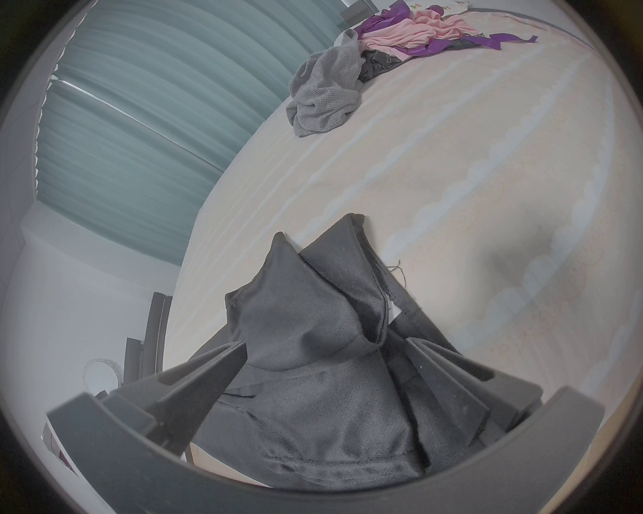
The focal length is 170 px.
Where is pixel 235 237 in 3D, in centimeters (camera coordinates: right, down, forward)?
(-18.6, -4.4, 35.0)

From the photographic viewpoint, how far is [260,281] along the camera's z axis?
0.678ft

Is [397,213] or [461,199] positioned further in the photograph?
[397,213]

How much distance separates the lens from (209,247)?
503mm

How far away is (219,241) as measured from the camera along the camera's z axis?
440 millimetres

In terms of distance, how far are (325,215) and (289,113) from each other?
1.152 ft

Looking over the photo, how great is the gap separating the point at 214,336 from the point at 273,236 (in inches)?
7.34

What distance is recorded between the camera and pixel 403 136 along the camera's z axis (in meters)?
0.150

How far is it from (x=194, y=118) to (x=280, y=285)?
5.338ft

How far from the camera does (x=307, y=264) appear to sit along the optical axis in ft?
0.517

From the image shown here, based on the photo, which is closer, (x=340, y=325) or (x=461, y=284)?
(x=461, y=284)

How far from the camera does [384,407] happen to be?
0.264 ft

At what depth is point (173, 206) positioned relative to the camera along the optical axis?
144.0 cm

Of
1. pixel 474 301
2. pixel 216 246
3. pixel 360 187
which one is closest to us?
pixel 474 301

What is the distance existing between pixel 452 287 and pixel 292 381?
0.142 m

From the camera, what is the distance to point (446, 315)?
0.283 ft

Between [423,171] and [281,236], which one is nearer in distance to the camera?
[423,171]

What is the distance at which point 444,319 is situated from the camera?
0.086 meters

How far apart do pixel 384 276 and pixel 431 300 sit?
1.40 inches

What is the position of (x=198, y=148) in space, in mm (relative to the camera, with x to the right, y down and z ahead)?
(-1031, -911, 1106)

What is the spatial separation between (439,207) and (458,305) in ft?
0.227

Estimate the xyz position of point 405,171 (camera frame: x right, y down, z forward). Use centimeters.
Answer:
(7.5, -7.6, 13.7)

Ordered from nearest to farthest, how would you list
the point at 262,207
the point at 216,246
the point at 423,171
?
the point at 423,171 < the point at 262,207 < the point at 216,246
